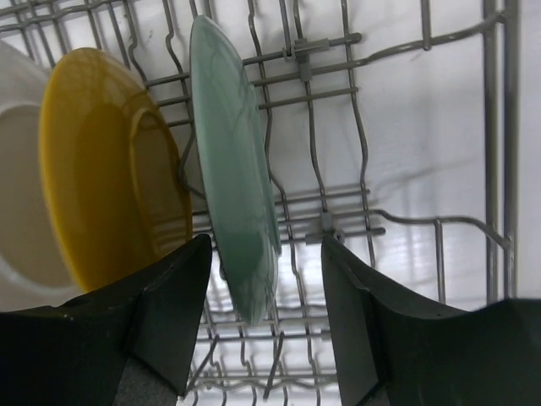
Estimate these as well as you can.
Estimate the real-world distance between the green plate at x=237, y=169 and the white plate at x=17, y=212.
118 millimetres
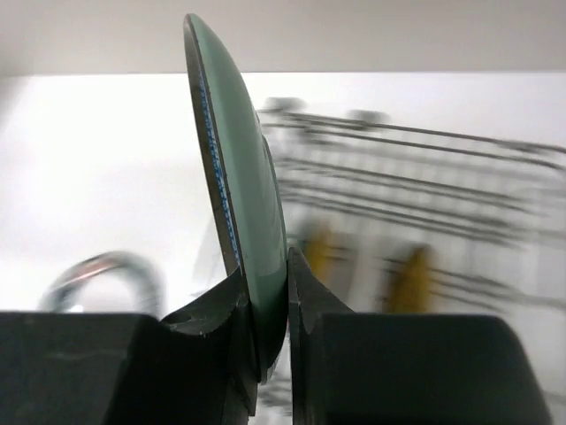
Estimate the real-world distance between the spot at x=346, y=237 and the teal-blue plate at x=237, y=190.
406 millimetres
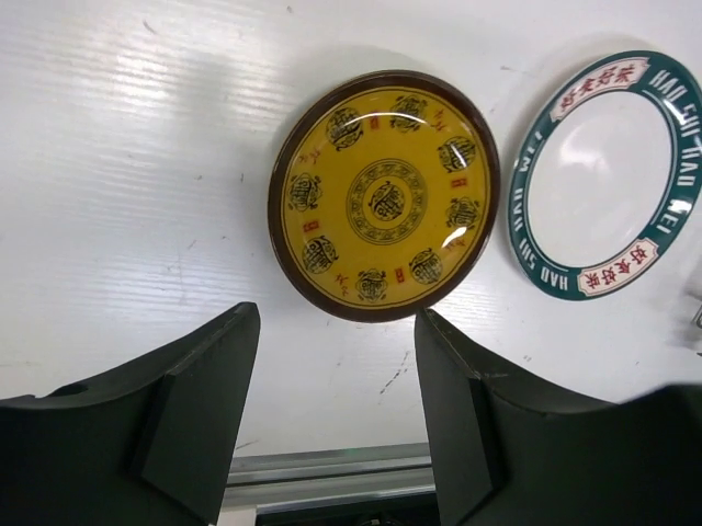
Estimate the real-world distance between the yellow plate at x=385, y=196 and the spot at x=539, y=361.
220 millimetres
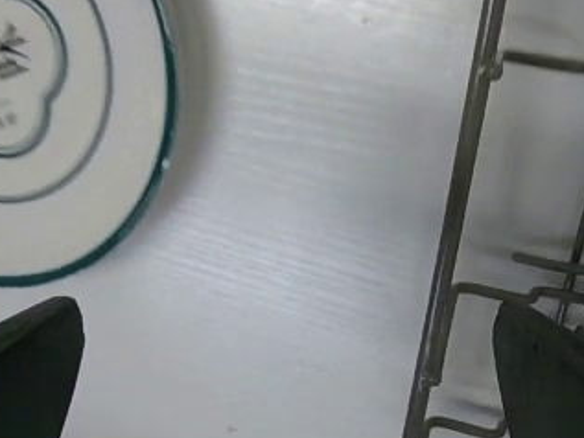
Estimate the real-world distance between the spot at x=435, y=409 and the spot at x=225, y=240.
112 millimetres
